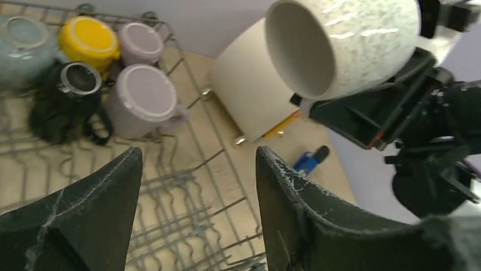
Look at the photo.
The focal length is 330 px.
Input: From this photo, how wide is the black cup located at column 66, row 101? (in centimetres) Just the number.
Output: 8.8
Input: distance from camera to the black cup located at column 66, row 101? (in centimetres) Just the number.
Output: 39.7
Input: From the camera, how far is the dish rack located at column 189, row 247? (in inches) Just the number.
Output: 20.0
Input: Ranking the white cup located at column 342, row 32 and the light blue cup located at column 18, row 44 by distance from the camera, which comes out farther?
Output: light blue cup
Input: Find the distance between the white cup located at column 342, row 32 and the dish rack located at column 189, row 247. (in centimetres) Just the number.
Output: 42.9
